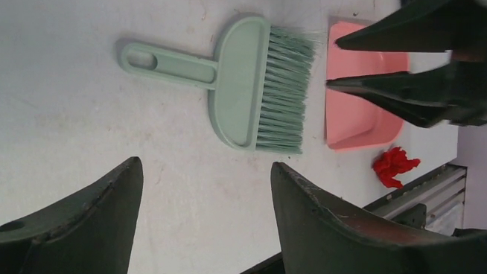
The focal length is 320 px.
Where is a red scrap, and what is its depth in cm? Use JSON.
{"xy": [392, 164], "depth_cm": 44.2}
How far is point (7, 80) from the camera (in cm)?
18.5
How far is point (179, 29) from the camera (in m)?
0.247
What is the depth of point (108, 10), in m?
0.214
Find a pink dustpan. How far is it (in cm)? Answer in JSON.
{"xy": [363, 126], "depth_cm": 41.2}
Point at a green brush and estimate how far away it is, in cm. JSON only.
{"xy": [256, 77], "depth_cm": 29.6}
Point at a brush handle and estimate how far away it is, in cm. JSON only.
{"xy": [155, 62], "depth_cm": 23.8}
